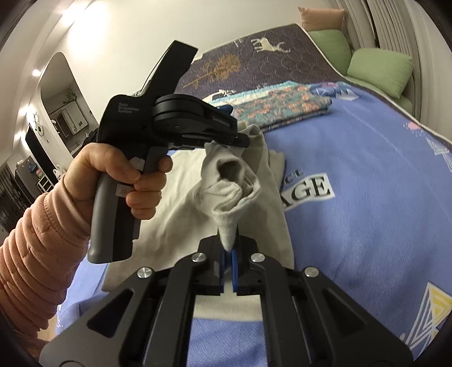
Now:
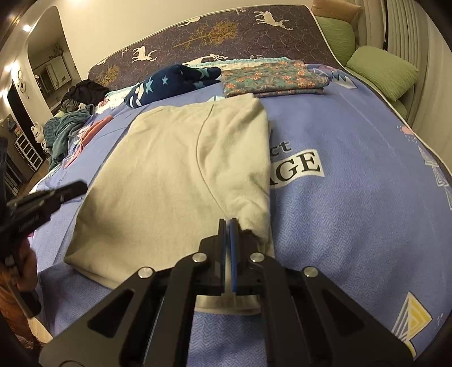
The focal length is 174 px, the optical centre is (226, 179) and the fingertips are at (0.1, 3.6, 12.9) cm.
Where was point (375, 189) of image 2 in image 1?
[384, 195]
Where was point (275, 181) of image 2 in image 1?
[291, 202]
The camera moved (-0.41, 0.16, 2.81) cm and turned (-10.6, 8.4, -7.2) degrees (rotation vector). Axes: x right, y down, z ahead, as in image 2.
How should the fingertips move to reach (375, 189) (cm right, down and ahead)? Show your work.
Match in image 1: (384, 195)
Lens distortion: too large to triangulate
Estimated depth ≈ 13.0 cm
Right of the camera ≈ 15.5 cm
Down from the camera ≈ 1.0 cm
Offset = (right, down, depth) - fingertips = (15.5, 1.0, 13.0) - (0.1, 3.6, 12.9) = (15.4, -2.6, 0.1) cm
Is that point where the fingertips would close? no
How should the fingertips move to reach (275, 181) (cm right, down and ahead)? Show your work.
Match in image 1: (291, 202)
Lens distortion: too large to triangulate
Estimated depth ≈ 16.3 cm
Right of the camera = (x - centre x) * depth / focal length = (275 - 226) * 16.3 / 174 = 4.6 cm
Down from the camera = (y - centre y) * depth / focal length = (181 - 179) * 16.3 / 174 = 0.2 cm
Offset = (right, down, depth) - fingertips = (4.6, 0.2, 16.3) - (0.1, 3.6, 12.9) = (4.5, -3.4, 3.4) cm
Is that point where the fingertips would close? no
